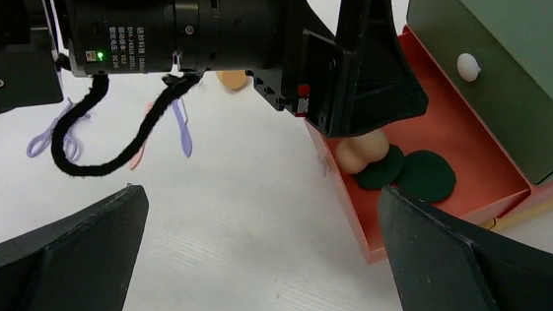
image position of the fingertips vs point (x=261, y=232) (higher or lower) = higher
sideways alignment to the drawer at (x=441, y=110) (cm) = 18 to the right
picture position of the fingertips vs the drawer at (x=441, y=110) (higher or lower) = lower
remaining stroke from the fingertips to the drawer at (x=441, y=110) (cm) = 20
